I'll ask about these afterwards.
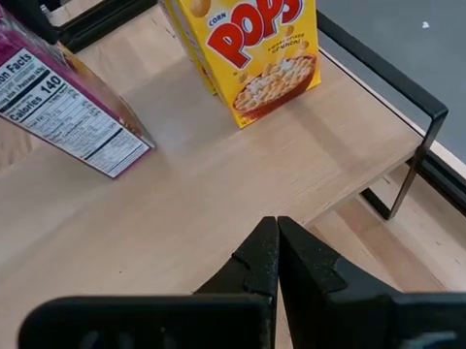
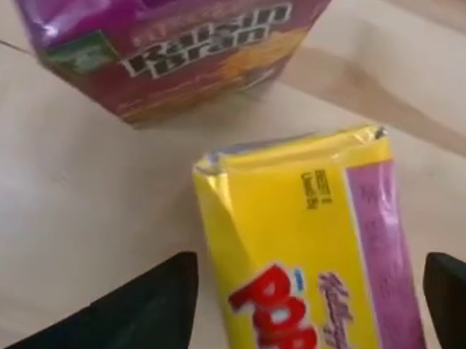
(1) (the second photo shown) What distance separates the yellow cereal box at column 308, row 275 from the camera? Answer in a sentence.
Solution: The yellow cereal box at column 308, row 275 sits about 88 millimetres away.
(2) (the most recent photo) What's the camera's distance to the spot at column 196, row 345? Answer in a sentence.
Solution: The camera is 204 millimetres from the spot at column 196, row 345.
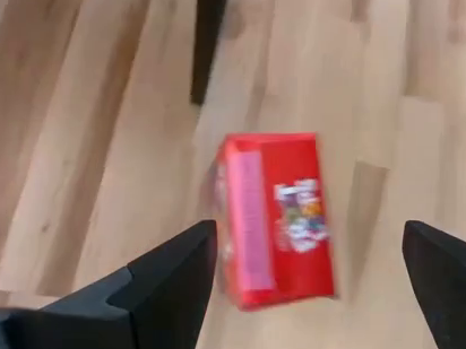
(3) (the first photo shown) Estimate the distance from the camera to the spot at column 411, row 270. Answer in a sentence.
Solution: It's roughly 295 millimetres from the lens.
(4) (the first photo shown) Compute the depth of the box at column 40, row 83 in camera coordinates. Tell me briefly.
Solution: 171 millimetres from the camera.
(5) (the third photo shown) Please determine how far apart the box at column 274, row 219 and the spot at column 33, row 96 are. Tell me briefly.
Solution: Around 205 millimetres, point to point.
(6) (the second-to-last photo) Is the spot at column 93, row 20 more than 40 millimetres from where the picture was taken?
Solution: yes
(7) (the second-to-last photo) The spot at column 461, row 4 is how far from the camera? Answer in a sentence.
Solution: It's roughly 212 millimetres from the lens.
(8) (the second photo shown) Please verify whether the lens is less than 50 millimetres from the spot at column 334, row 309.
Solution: no
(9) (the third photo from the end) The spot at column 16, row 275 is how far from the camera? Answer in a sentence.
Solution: Its depth is about 236 millimetres.
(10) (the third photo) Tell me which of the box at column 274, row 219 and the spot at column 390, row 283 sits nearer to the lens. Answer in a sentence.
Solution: The box at column 274, row 219 is in front.
